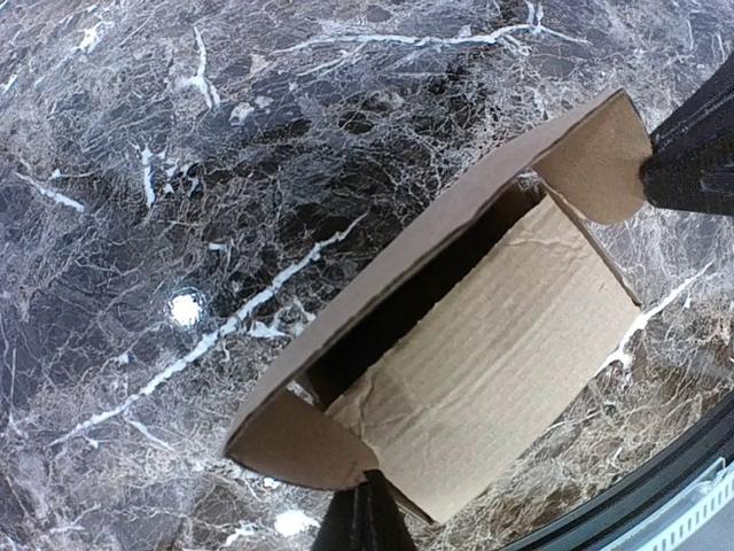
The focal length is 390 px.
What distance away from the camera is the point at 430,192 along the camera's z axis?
219 mm

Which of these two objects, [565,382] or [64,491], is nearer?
[565,382]

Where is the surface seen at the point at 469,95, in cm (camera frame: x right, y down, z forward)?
(7.0, -11.3, 22.1)

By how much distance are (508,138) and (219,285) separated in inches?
7.66

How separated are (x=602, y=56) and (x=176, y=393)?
37.7 cm

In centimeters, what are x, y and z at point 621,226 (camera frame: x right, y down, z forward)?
(17.7, -3.4, 22.2)

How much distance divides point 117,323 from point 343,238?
151 millimetres

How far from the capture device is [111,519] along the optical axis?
212 mm

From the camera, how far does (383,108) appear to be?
220 millimetres

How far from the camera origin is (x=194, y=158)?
217 millimetres

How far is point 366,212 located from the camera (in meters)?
0.218

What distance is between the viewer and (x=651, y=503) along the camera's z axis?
0.720ft

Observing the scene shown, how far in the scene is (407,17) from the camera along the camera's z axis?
0.725 feet

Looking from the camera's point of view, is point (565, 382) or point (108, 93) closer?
point (565, 382)

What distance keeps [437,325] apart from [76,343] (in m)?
0.234

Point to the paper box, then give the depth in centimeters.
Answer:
(493, 367), 11.5 centimeters

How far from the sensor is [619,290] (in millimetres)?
113
